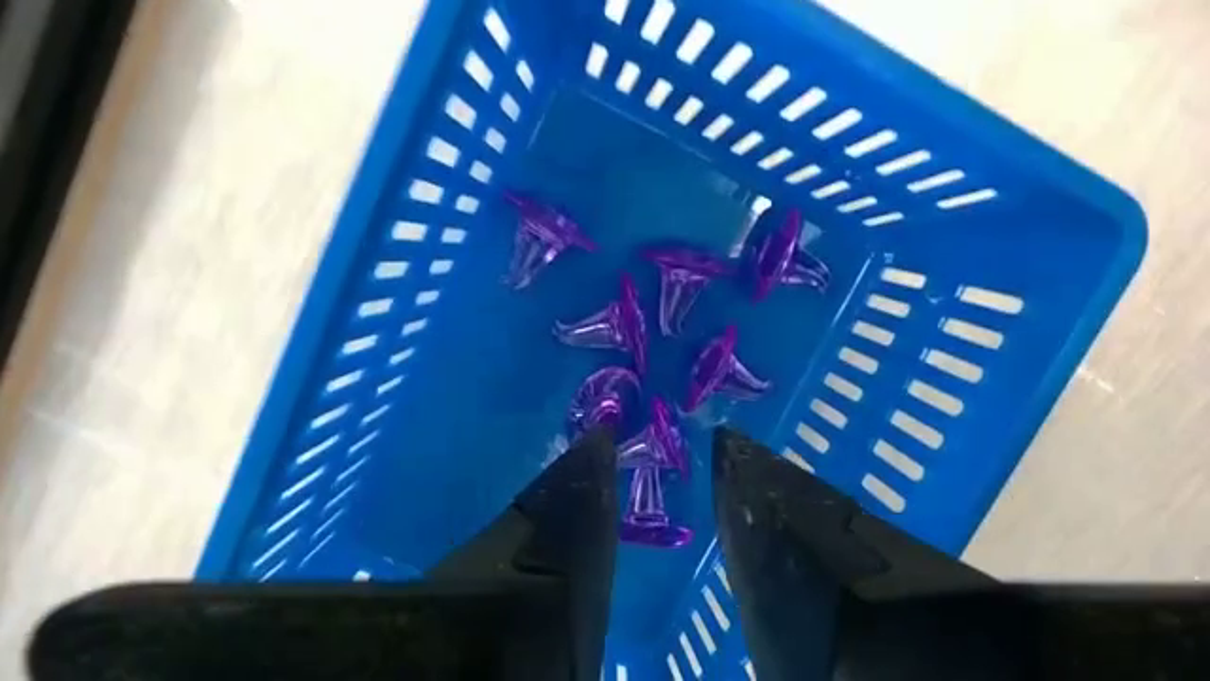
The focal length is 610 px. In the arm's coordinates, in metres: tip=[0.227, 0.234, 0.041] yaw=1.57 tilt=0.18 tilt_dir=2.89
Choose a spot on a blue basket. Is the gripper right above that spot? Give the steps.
Blue basket: at (670, 114)
Spot straight below the gripper: (645, 397)
Error right in the picture ≈ 0.004 m
Error up in the picture ≈ 0.064 m
Picture right, in the arm's axes = (cos(yaw), sin(yaw)) = (cos(1.57), sin(1.57)) = (0.001, 1.000)
Picture up, in the arm's axes = (-sin(yaw), cos(yaw)) = (-1.000, 0.001)
Move = error right * picture right + error up * picture up = 0.004 * (0.001, 1.000) + 0.064 * (-1.000, 0.001) = (-0.064, 0.004) m
New position = tip + move = (0.227, 0.234) + (-0.064, 0.004) = (0.163, 0.238) m
Distance to move = sqrt((-0.064)^2 + 0.004^2) = 0.064 m
Lined up (within 0.02 m)? 0.064 >= 0.02, so no
